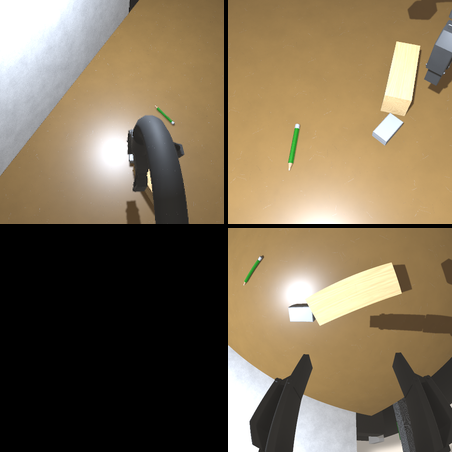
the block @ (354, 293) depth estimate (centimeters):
17
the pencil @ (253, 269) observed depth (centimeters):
20
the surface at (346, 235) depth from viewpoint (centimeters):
16
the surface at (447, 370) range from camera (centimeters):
121
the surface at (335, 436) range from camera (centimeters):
48
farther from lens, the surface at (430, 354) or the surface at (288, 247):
surface at (430, 354)
